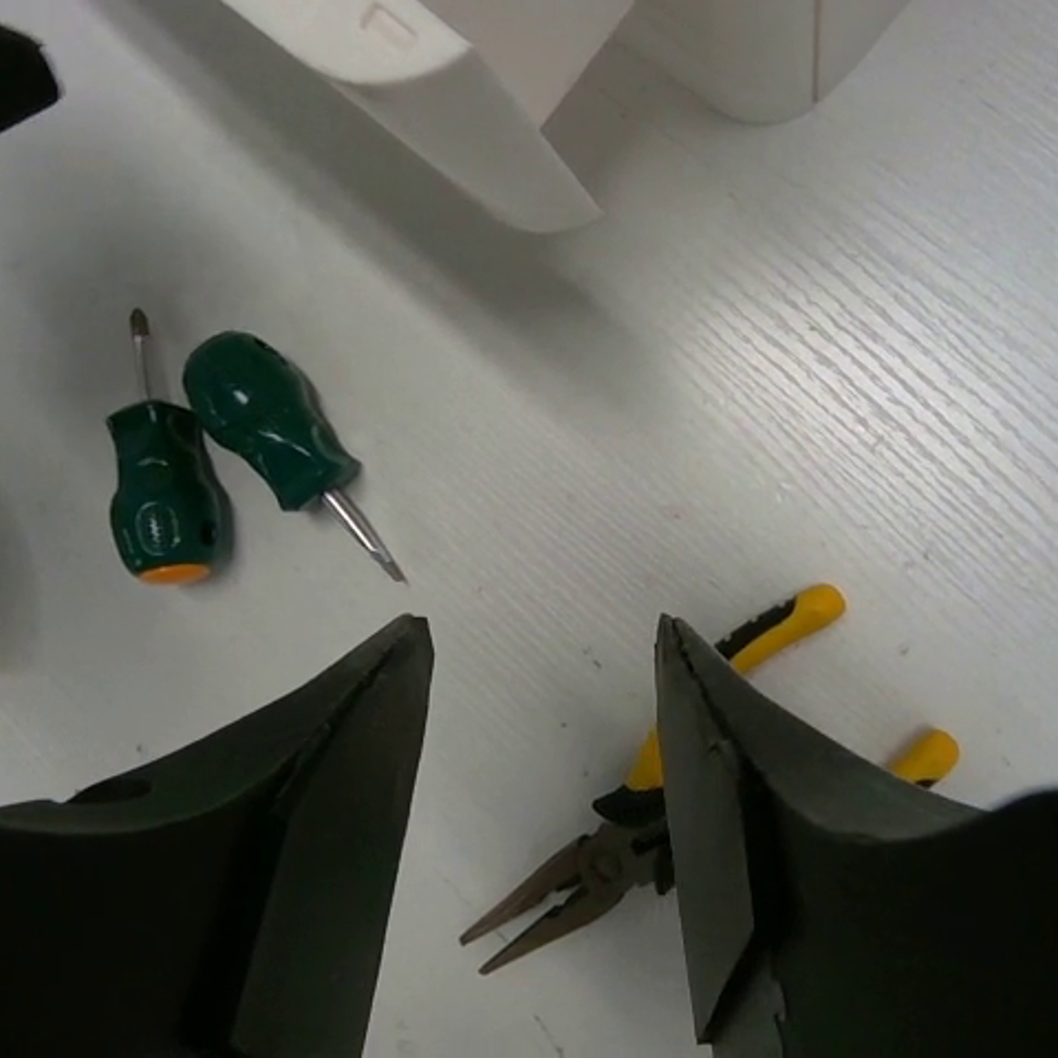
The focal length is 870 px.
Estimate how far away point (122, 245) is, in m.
0.311
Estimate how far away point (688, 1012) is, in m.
0.269
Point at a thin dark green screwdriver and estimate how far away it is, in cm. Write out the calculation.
Pixel: (252, 397)
Edges: (273, 492), (334, 431)
Size in pixels = sqrt((334 - 273)**2 + (492 - 431)**2) = 86 px
Physical size ~ 2.8 cm
Distance from the camera = focal length * physical size / size in pixels = 870 * 2.8 / 86 = 28.3 cm
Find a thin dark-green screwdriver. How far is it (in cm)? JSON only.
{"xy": [168, 494], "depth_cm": 27.9}
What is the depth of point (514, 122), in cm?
13.6
